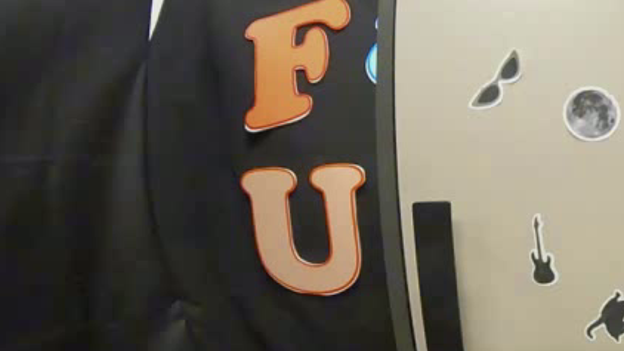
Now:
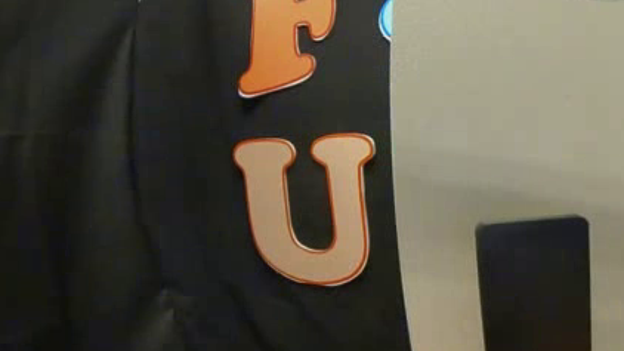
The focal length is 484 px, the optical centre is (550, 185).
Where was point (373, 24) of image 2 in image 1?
[360, 68]
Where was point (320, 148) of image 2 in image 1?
[317, 176]
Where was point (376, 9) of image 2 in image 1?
[363, 55]
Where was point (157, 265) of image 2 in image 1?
[171, 277]
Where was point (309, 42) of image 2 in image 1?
[306, 83]
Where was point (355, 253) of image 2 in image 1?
[349, 266]
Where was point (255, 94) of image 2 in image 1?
[259, 128]
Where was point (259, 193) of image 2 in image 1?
[264, 215]
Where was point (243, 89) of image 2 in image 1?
[249, 124]
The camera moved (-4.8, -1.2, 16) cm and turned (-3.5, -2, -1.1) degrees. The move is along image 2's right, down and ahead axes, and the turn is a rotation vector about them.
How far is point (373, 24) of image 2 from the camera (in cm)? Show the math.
In image 1: (360, 68)
Lens distortion: too large to triangulate
Depth by eye ~ 75.6 cm
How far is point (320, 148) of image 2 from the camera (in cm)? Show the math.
In image 1: (317, 176)
Lens distortion: too large to triangulate
Depth by eye ~ 75.4 cm
